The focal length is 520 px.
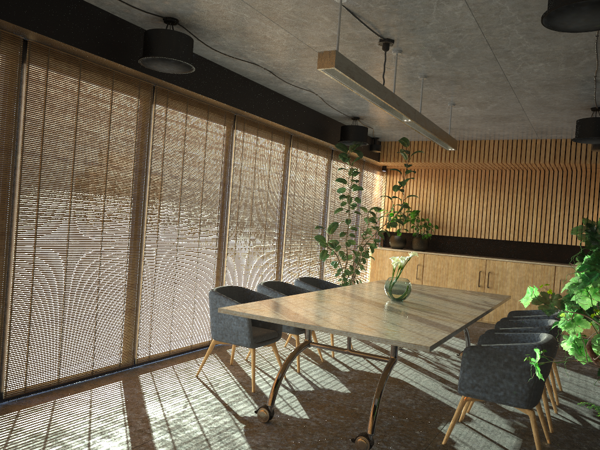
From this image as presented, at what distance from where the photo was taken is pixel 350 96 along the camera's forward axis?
7203 mm

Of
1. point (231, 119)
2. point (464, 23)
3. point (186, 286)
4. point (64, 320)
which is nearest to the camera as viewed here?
point (464, 23)

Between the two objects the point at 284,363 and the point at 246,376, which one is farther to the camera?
the point at 246,376

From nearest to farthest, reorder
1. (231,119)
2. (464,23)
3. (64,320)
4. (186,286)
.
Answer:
(464,23), (64,320), (186,286), (231,119)

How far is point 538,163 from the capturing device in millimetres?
9288

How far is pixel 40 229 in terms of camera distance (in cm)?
457

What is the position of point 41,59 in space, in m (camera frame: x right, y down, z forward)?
(-2.23, -1.43, 4.48)

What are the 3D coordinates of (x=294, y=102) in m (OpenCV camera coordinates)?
(-0.08, -1.82, 7.69)

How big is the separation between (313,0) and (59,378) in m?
4.05

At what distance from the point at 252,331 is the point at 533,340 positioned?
8.44 feet

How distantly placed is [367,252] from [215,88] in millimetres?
4608

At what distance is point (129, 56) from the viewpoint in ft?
16.4

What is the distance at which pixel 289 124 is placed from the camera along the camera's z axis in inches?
300

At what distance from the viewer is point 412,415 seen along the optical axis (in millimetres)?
4806

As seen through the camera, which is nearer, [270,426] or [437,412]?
[270,426]

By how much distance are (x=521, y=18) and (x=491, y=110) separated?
331cm

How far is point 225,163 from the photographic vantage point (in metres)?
6.76

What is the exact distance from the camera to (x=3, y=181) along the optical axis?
171 inches

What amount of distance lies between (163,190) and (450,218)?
7.18 m

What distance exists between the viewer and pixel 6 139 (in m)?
4.26

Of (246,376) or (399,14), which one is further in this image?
(246,376)

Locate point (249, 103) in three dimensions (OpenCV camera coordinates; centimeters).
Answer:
(-66, -157, 672)

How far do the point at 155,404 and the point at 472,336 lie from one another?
5.85m
